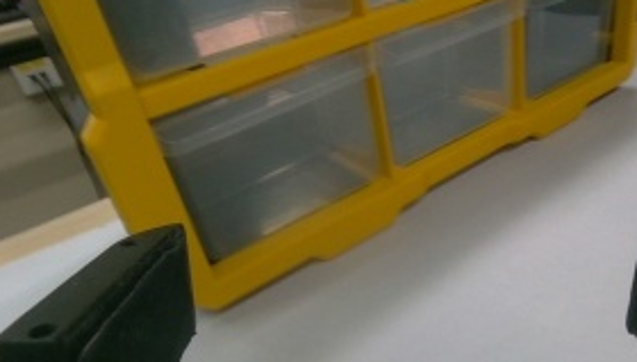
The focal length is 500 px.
- far object the point at (85, 251) vs the point at (180, 12): point at (85, 251)
- more distant: the point at (547, 297) or the point at (426, 83): point at (426, 83)
- depth at the point at (139, 303) (millimeters): 76
- real distance the point at (476, 251) to the point at (426, 83) (millimeters): 108
- dist the point at (85, 251) to the point at (180, 12) (millimeters): 209
